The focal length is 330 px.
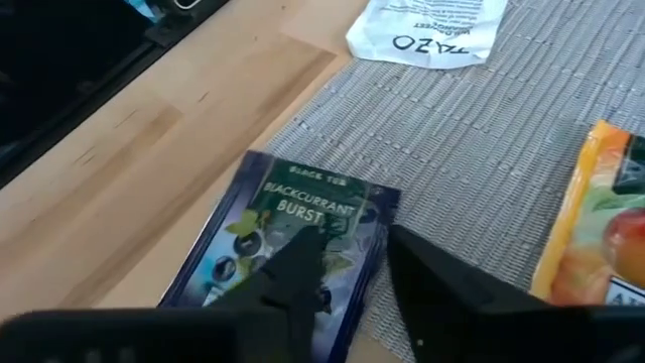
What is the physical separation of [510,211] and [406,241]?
0.106ft

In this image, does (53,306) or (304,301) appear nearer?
(304,301)

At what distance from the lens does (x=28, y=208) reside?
0.420 ft

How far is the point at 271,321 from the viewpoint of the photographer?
0.152ft

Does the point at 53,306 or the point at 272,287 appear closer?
the point at 272,287

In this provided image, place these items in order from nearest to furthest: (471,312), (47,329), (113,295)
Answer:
(47,329) < (471,312) < (113,295)

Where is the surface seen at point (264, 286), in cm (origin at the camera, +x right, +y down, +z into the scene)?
(-1.3, 2.0, 6.5)

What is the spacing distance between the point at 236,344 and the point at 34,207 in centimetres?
14.0

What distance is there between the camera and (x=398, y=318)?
9.0 cm

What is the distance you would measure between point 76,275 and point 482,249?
0.13 metres

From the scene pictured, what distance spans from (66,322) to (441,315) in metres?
0.06

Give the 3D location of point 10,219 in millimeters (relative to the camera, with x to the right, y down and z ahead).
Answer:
(-125, 14, 128)

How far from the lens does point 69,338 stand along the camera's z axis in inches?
1.37

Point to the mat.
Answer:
(443, 192)

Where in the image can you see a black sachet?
[272, 237]

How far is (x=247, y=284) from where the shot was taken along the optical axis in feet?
0.22

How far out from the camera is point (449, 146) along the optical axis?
0.350 feet

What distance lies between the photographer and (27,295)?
113 millimetres

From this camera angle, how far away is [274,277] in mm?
69
